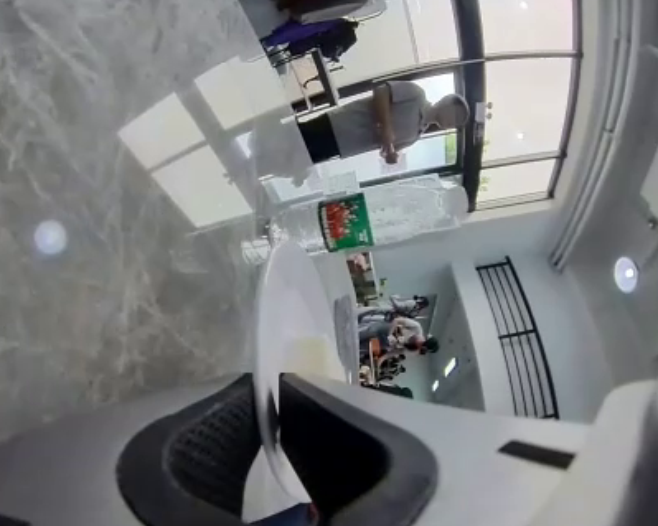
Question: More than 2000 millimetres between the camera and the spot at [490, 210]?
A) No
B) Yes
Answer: B

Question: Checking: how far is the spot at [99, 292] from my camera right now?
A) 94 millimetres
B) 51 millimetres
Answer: A

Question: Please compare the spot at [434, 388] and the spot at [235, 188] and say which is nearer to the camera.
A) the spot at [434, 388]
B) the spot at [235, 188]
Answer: B

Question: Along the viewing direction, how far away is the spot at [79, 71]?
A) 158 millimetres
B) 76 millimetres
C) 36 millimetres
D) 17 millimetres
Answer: B

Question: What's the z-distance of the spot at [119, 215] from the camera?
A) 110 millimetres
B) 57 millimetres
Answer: A

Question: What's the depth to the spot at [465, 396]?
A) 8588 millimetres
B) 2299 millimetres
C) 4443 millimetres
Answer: C

